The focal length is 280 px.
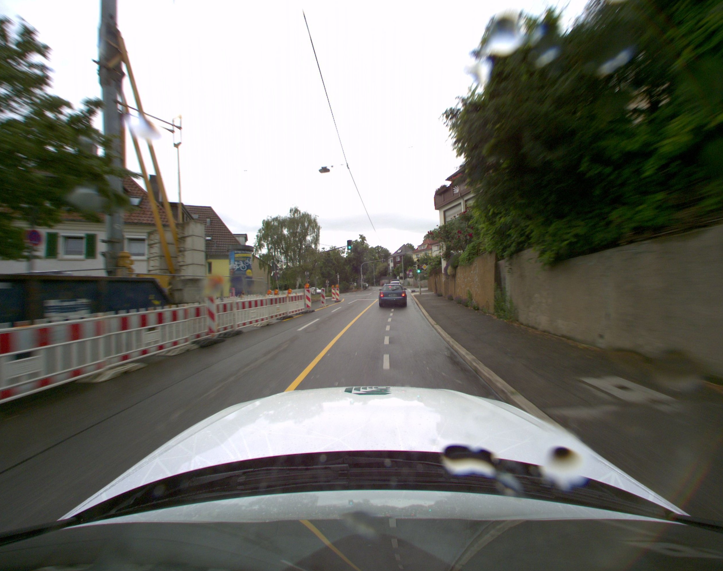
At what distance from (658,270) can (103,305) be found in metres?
9.34

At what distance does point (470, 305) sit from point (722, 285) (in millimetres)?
10374

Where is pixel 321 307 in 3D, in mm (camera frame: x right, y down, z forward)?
(-2726, 1465, 18977)

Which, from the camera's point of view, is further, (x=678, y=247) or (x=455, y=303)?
(x=455, y=303)

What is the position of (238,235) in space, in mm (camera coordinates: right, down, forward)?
(-13847, -5601, 31520)

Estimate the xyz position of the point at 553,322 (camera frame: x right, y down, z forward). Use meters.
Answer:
(4.59, 0.86, 6.67)

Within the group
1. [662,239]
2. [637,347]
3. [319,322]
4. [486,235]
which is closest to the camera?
[662,239]

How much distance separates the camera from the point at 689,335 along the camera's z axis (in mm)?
3675

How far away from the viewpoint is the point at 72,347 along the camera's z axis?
4.31m

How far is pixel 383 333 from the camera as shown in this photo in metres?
8.44

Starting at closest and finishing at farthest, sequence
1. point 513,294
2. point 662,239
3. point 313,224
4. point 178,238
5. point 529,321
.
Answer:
1. point 662,239
2. point 529,321
3. point 513,294
4. point 178,238
5. point 313,224

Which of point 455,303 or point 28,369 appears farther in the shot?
point 455,303

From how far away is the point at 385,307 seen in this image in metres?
17.0

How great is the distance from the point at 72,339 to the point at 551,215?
31.0 feet

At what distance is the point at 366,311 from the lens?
15.0 meters

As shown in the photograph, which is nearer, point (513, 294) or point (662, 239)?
point (662, 239)

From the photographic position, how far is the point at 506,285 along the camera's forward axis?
932 cm

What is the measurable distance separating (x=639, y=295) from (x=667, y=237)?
943 mm

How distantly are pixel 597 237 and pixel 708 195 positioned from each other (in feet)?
5.20

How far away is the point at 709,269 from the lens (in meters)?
3.46

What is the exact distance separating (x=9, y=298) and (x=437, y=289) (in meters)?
25.0

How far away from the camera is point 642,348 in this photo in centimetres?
433

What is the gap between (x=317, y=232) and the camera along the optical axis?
122 feet
